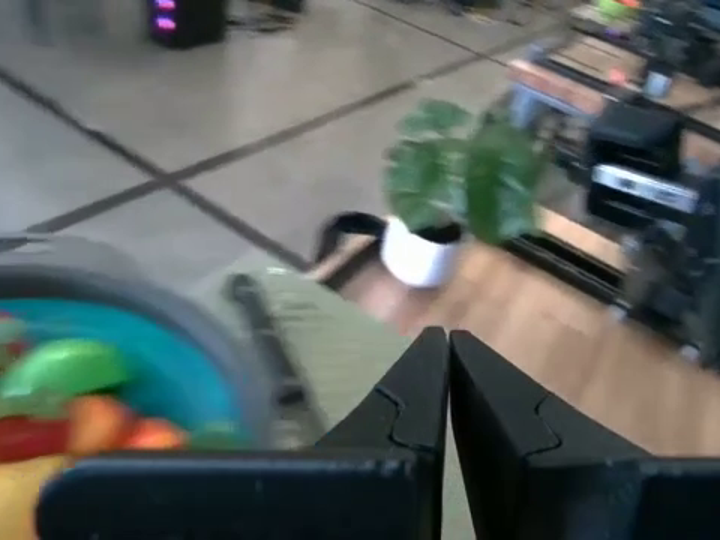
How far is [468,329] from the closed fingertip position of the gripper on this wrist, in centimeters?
49.5

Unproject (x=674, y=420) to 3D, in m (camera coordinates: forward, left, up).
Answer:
(0.531, -0.367, -0.176)

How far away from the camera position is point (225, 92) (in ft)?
10.04

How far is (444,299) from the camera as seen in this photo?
620 millimetres

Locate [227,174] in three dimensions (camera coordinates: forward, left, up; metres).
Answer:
(2.386, 0.629, 0.455)

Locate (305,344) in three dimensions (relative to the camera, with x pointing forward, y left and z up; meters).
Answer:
(0.328, 0.036, -0.050)

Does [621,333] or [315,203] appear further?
[315,203]

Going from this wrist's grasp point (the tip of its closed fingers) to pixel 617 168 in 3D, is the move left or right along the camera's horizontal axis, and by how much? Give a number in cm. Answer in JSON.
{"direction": "right", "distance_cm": 10.8}

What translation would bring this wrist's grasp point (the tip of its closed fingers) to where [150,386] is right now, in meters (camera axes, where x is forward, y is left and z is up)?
(0.118, 0.114, -0.033)

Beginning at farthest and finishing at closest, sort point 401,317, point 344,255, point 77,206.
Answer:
1. point 77,206
2. point 344,255
3. point 401,317

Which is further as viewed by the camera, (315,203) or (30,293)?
(315,203)

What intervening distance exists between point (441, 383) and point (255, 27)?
4.54 meters

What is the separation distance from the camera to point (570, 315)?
0.64m

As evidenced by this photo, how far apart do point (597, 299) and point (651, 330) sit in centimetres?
8.4

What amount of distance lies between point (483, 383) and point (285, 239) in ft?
6.74

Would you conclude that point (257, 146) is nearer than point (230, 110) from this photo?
Yes

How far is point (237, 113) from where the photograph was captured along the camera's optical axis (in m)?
2.88

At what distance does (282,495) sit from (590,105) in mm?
1737

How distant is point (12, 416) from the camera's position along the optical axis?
0.578 ft

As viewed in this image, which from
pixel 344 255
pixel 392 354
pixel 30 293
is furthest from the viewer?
pixel 344 255

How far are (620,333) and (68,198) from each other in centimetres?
209.8

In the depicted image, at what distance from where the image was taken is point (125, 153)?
2.36m

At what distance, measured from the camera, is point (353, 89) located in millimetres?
3498

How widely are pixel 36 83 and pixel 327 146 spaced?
153.6cm

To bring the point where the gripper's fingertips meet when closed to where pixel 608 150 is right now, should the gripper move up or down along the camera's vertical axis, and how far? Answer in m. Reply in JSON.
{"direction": "up", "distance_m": 0.079}

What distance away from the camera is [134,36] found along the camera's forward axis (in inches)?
133.98

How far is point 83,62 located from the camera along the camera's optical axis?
2965 millimetres
